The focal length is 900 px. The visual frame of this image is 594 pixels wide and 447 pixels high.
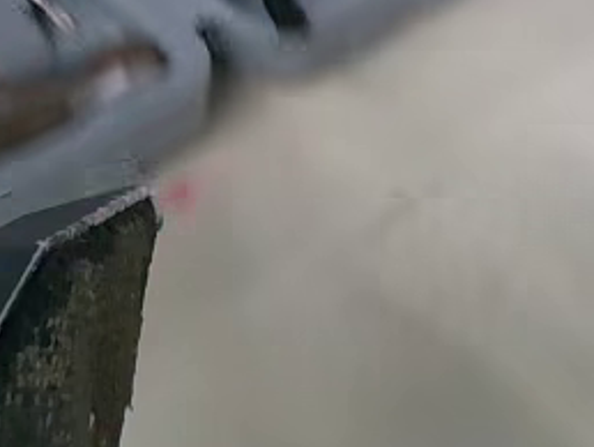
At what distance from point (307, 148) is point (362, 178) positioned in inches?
0.63

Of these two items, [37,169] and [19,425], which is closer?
[19,425]

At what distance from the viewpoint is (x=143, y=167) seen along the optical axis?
0.208 meters

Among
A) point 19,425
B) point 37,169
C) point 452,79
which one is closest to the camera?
point 19,425

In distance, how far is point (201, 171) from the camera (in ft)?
0.693

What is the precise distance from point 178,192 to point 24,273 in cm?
13.6

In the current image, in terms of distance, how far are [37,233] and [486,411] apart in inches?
4.45

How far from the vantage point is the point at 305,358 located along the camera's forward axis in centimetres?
18.0

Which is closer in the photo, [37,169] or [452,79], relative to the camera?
[37,169]

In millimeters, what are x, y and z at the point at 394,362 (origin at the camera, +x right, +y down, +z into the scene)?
(19, 27, 178)

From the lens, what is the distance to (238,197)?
206mm

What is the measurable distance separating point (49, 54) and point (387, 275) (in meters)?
0.100

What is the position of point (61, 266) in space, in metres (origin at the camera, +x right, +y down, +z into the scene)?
(-0.020, 0.003, 0.077)

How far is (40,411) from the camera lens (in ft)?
0.239

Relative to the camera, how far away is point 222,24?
8.70 inches

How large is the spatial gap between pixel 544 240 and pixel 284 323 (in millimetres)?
60

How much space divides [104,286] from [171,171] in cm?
12.5

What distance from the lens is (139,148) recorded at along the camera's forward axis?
0.204m

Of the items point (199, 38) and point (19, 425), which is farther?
point (199, 38)

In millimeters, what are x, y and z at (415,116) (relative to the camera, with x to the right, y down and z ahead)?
(29, -27, 219)

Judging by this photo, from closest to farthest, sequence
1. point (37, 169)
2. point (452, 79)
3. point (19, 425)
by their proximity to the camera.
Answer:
point (19, 425) < point (37, 169) < point (452, 79)

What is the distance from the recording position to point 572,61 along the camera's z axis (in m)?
0.230

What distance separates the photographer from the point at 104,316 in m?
0.088
